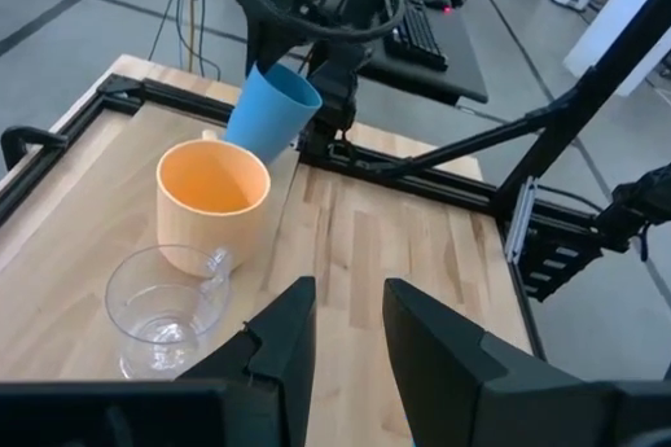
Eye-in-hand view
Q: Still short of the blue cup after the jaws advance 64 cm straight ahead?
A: no
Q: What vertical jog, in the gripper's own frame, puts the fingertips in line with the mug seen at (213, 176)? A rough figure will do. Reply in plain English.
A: Move 3 cm down.
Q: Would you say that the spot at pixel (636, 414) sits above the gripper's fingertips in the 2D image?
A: No.
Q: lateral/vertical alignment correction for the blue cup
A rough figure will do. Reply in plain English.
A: 4 cm left and 3 cm up.
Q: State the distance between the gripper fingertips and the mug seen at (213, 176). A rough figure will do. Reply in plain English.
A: Looks like 27 cm.
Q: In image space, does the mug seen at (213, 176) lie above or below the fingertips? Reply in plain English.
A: The mug seen at (213, 176) appears above the fingertips in the picture.
